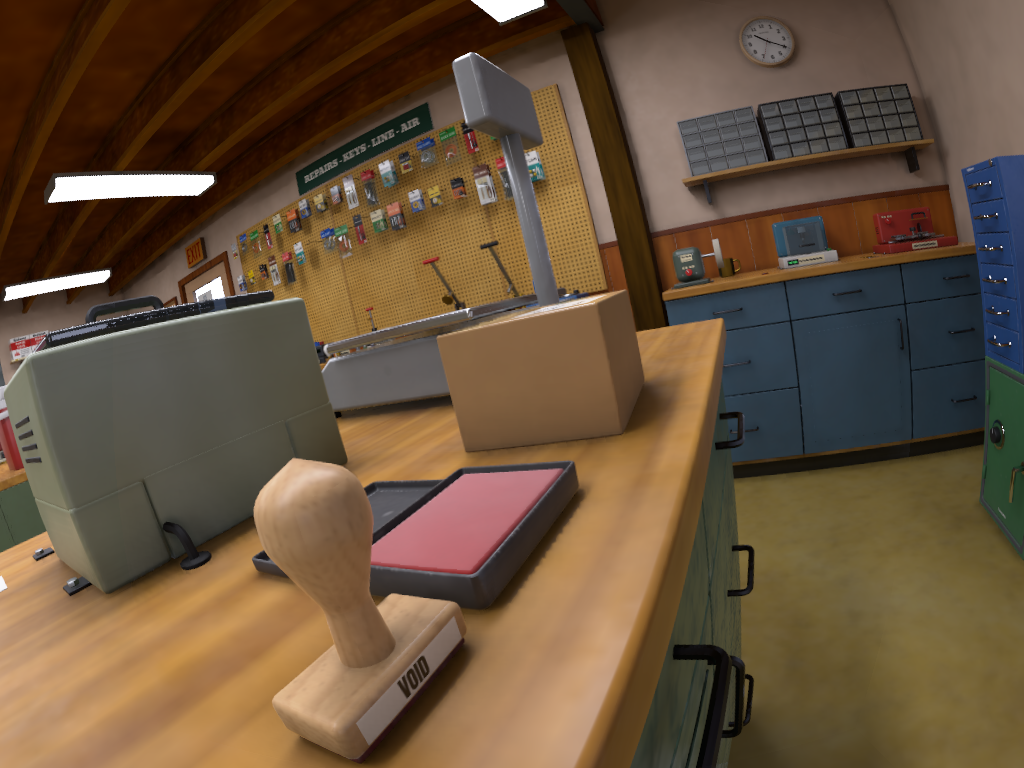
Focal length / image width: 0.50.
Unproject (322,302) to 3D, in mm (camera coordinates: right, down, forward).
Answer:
(-1429, -615, 3625)

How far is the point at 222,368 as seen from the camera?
0.322m

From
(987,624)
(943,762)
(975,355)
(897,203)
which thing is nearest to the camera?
(943,762)

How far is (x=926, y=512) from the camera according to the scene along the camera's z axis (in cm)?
137.1

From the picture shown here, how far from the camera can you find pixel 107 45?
57.97 inches

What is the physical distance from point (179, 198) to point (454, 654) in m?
5.084

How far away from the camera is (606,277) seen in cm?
272.9

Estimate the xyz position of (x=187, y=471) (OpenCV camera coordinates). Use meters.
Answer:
(-0.215, 0.058, 0.286)

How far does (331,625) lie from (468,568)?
63 mm

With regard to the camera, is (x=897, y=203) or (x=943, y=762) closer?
(x=943, y=762)

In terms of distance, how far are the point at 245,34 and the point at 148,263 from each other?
3.999m

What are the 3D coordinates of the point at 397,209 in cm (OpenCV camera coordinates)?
(-72.0, -109.7, 301.8)

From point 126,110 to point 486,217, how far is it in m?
2.360

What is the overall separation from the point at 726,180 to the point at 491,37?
1.531 meters

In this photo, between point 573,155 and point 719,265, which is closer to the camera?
point 719,265

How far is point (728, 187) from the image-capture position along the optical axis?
7.658 feet

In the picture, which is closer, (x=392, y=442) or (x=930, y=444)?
(x=392, y=442)

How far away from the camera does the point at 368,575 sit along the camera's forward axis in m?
0.126

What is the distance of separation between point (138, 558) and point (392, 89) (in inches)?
126.92

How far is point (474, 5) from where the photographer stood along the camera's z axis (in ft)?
7.588

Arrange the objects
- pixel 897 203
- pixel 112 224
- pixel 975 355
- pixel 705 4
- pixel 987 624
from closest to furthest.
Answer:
pixel 987 624
pixel 975 355
pixel 897 203
pixel 705 4
pixel 112 224

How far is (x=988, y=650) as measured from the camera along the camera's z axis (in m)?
0.725

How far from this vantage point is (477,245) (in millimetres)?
2987
